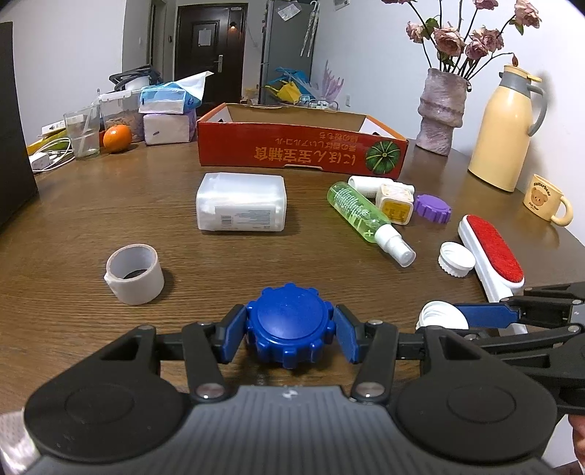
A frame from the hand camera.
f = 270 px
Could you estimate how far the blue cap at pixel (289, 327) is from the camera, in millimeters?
roughly 137 mm
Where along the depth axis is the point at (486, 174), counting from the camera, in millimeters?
roughly 519 mm
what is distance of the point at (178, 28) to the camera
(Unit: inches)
roughly 124 in
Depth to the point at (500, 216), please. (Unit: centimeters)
roughly 38 cm
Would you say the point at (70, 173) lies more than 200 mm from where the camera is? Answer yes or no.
yes
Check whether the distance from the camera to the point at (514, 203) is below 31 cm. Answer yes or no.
no
